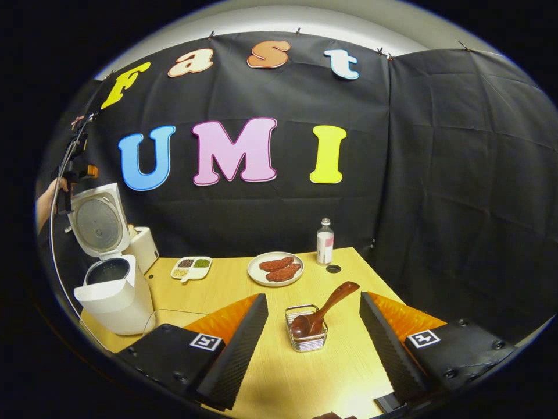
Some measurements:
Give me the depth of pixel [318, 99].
around 723 mm
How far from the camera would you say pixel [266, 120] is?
around 718 mm
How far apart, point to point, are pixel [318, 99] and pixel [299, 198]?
around 551 mm
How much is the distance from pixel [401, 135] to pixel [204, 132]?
around 949 mm
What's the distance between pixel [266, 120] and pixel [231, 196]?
around 401 mm
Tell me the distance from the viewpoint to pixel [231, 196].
around 785 mm
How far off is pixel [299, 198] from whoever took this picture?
around 837 mm
